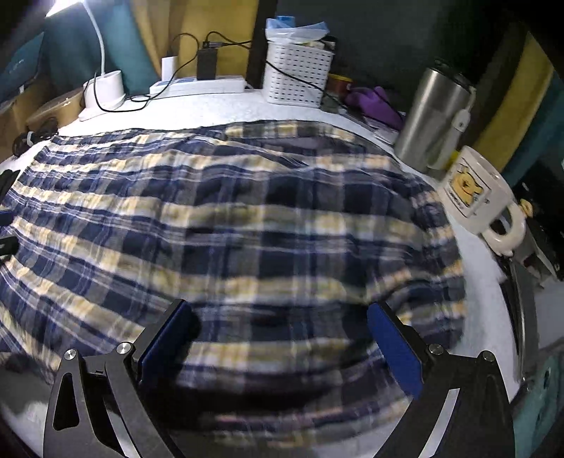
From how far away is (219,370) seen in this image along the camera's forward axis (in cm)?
8.0

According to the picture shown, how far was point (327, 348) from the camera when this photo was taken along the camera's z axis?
87 millimetres

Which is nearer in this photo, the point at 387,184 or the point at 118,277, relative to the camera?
the point at 118,277

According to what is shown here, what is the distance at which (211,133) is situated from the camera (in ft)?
0.535

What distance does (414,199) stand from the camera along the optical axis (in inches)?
4.65

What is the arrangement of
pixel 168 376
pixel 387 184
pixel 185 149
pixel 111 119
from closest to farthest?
pixel 168 376 < pixel 387 184 < pixel 185 149 < pixel 111 119

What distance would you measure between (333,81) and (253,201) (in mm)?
374

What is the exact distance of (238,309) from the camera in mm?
95

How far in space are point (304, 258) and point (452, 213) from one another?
22.2 centimetres

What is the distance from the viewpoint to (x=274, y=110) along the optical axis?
285 mm

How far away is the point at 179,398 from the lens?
0.070 m

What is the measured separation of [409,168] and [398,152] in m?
0.029

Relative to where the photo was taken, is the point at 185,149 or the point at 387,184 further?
the point at 185,149

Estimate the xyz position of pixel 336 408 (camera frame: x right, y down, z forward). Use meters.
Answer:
(0.025, 0.076, 0.075)

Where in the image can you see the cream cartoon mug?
(472,190)

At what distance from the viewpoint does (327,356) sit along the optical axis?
0.281 feet

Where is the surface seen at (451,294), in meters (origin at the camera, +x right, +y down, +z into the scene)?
(0.095, 0.030, 0.091)

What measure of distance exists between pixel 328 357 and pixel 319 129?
15.2 centimetres
